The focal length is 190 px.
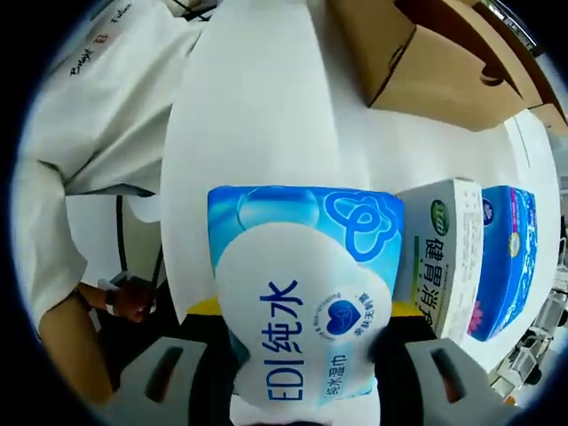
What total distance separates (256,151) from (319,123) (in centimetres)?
5.4

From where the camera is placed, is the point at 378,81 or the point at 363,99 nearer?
the point at 378,81

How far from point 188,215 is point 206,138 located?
0.066 meters

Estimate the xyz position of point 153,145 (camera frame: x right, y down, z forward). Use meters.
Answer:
(-0.195, -0.097, 0.185)

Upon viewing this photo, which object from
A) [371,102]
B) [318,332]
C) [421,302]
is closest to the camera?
[318,332]

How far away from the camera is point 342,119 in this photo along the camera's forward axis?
0.133 meters

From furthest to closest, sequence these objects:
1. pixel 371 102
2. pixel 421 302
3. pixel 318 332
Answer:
pixel 371 102 > pixel 421 302 > pixel 318 332

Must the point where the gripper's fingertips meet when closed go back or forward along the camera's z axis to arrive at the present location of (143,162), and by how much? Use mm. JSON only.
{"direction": "forward", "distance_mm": 62}

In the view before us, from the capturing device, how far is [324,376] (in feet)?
0.202

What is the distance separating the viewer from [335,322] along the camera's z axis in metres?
0.062

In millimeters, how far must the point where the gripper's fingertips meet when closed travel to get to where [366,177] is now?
94

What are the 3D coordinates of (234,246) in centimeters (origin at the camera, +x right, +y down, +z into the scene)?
(-2.4, 1.1, 6.8)

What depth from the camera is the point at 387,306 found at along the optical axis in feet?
0.216

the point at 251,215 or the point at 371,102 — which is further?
the point at 371,102

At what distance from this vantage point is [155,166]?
0.211m

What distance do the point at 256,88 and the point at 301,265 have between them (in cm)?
15.5

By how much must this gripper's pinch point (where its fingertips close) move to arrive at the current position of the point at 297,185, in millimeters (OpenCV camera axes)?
(-11, -78, 4)

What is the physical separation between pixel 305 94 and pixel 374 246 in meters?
0.134

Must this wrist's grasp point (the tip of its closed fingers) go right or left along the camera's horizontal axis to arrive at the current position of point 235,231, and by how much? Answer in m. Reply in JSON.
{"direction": "left", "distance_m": 0.037}

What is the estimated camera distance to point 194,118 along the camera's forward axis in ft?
0.447

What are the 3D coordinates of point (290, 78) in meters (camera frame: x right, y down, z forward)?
(-0.006, -0.125, 0.135)

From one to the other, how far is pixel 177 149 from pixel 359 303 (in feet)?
0.585

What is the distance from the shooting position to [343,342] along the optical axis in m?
0.062

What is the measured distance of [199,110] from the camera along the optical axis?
13.6 cm

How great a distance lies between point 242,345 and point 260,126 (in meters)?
0.145

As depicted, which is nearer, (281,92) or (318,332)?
(318,332)

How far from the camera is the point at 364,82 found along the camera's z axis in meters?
0.130
